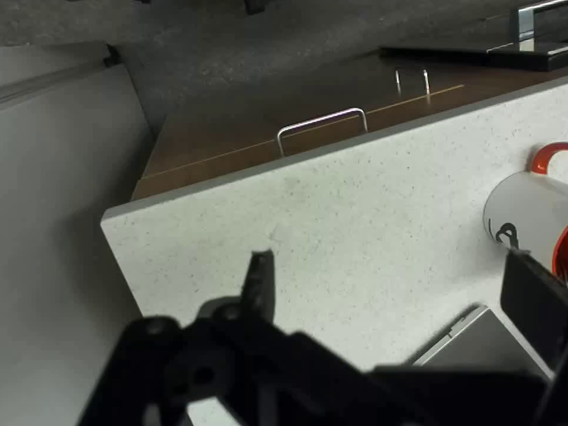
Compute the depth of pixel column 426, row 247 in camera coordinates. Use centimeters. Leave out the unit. 44.4
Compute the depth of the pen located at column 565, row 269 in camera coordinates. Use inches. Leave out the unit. 14.1
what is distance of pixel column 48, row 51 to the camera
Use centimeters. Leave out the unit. 66.4
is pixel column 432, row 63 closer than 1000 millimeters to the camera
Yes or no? Yes
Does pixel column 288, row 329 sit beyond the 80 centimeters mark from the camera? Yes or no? No
